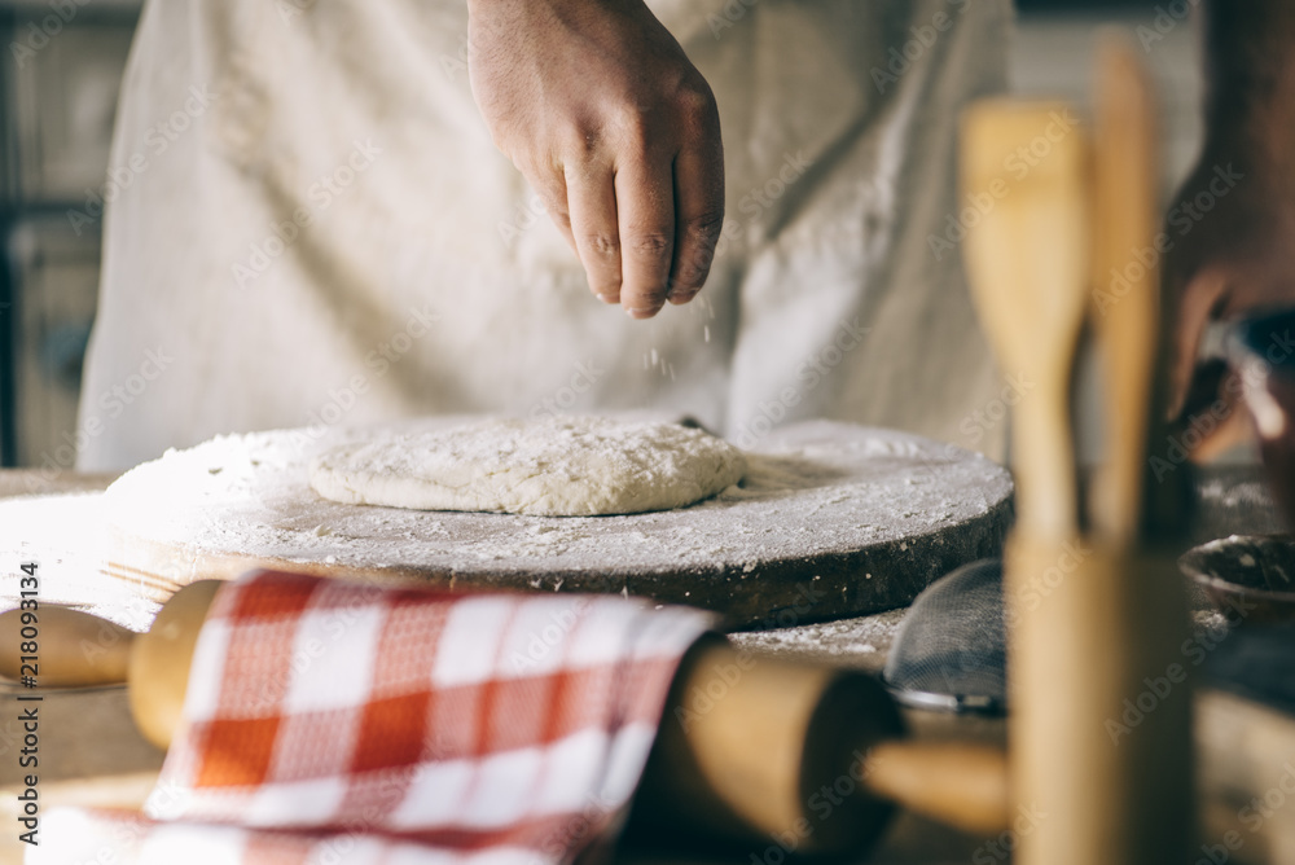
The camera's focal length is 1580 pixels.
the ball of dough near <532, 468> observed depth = 27.7 in.
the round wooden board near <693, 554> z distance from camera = 24.0 in.
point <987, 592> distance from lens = 20.0 in.
